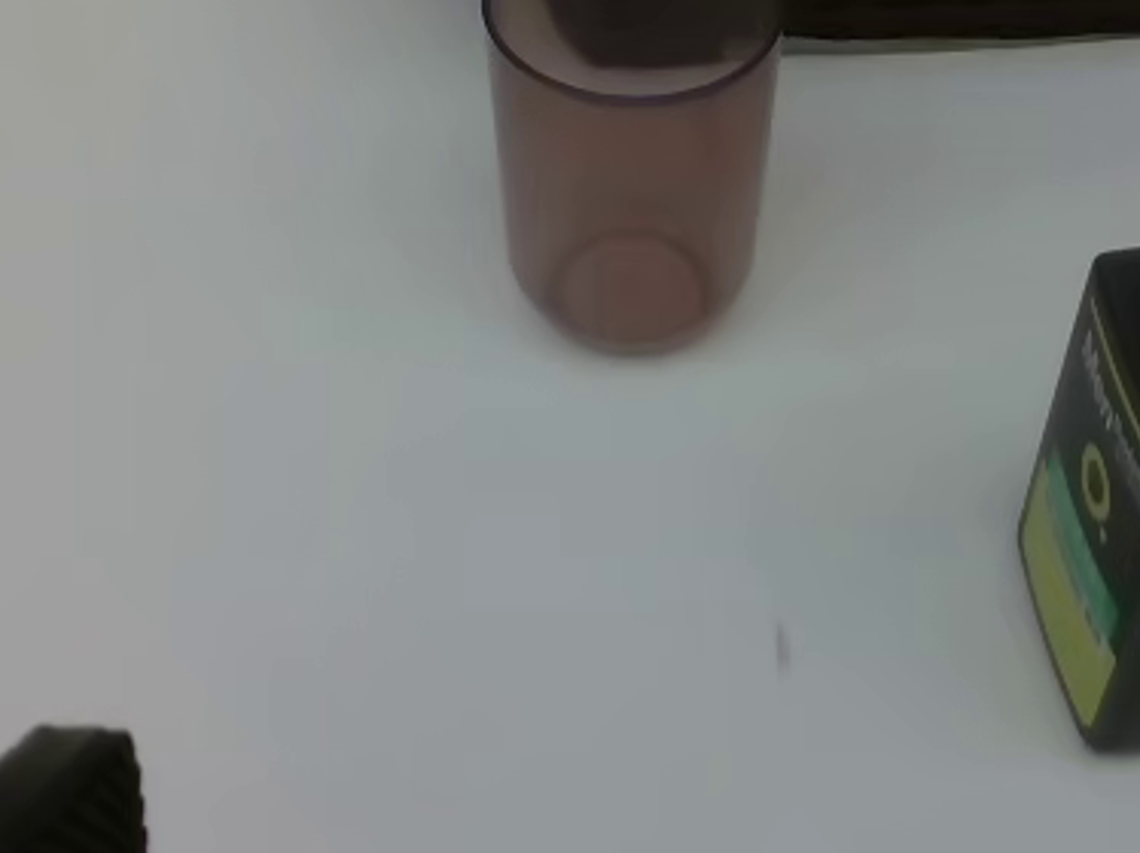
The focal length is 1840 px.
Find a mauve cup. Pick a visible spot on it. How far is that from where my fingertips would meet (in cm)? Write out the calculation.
Where the fingertips would meet: at (724, 775), depth ≈ 12.4 cm
Mauve cup: at (635, 16), depth ≈ 43.8 cm
Ahead = object depth - fingertip depth = 43.8 - 12.4 = 31.4 cm
Right of the fingertips ≈ -1.2 cm
Down from the fingertips ≈ -10.3 cm
Total distance = √(ahead² + right² + down²) = √(31.4² + (-1.2)² + (-10.3)²) = 33.1 cm
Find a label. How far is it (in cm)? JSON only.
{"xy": [1101, 498], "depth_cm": 37.3}
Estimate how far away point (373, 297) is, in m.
0.482
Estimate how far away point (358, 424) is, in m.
0.456
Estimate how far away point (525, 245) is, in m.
0.455
